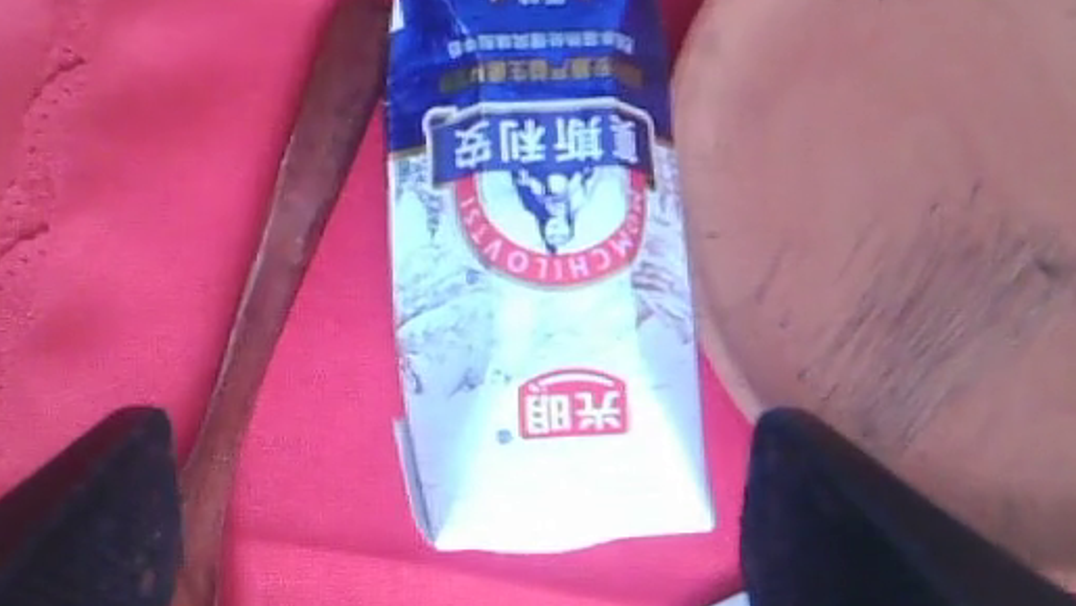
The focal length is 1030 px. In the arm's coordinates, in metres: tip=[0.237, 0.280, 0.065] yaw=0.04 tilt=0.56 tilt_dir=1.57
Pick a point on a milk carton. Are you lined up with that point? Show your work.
Milk carton: at (548, 433)
Spot straight below the gripper: (455, 466)
Gap right in the picture: about 0.013 m
Gap up in the picture: about 0.005 m
Picture right, in the arm's axes = (cos(yaw), sin(yaw)) = (cos(0.04), sin(0.04)) = (0.999, 0.040)
Picture up, in the arm's axes = (-sin(yaw), cos(yaw)) = (-0.040, 0.999)
Move = gap right * picture right + gap up * picture up = 0.013 * (0.999, 0.040) + 0.005 * (-0.040, 0.999) = (0.013, 0.006) m
New position = tip + move = (0.237, 0.280) + (0.013, 0.006) = (0.250, 0.286) m
Distance to move = sqrt(0.013^2 + 0.006^2) = 0.014 m
Lined up (within 0.02 m)? 0.014 < 0.02, so yes
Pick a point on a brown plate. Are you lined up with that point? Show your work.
Brown plate: at (905, 67)
Spot straight below the gripper: (455, 466)
Gap right in the picture: about 0.096 m
Gap up in the picture: about 0.082 m
Picture right, in the arm's axes = (cos(yaw), sin(yaw)) = (cos(0.04), sin(0.04)) = (0.999, 0.040)
Picture up, in the arm's axes = (-sin(yaw), cos(yaw)) = (-0.040, 0.999)
Move = gap right * picture right + gap up * picture up = 0.096 * (0.999, 0.040) + 0.082 * (-0.040, 0.999) = (0.093, 0.086) m
New position = tip + move = (0.237, 0.280) + (0.093, 0.086) = (0.330, 0.366) m
Distance to move = sqrt(0.093^2 + 0.086^2) = 0.127 m
Lined up (within 0.02 m)? 0.127 >= 0.02, so no
